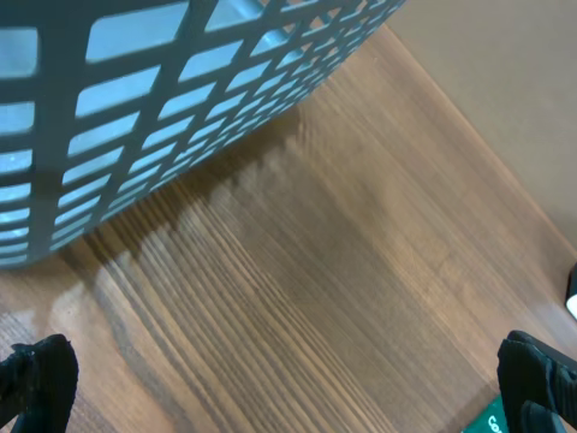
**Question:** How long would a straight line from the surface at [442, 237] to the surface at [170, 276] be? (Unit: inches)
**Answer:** Roughly 13 in in a straight line.

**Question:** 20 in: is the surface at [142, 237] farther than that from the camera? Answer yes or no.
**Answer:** no

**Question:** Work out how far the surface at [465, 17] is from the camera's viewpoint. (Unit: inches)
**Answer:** Roughly 23 in.

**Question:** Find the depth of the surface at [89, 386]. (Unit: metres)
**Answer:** About 0.23 m.

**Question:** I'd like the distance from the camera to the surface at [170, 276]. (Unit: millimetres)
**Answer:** Maybe 284 mm.

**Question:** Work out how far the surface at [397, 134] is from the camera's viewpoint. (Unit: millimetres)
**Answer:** 516 mm.

